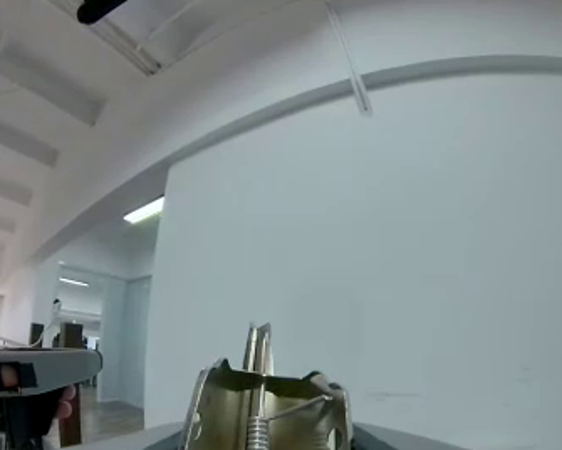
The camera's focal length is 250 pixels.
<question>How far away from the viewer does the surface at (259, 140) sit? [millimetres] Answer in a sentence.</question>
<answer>From where the picture was taken, the surface at (259, 140) is about 1123 millimetres away.</answer>
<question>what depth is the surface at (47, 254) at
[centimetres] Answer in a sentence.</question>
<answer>Seen from the camera, the surface at (47, 254) lies at a depth of 251.0 centimetres.</answer>
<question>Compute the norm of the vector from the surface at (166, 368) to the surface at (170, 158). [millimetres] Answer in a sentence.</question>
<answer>distance from the surface at (166, 368) to the surface at (170, 158) is roughly 1080 millimetres</answer>
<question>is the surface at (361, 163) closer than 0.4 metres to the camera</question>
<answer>No.</answer>
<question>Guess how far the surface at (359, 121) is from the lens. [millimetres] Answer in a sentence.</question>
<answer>The distance from the camera to the surface at (359, 121) is 927 millimetres.</answer>
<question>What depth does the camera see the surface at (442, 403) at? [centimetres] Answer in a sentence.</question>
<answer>From the viewpoint of this photo, the surface at (442, 403) is 45.3 centimetres away.</answer>
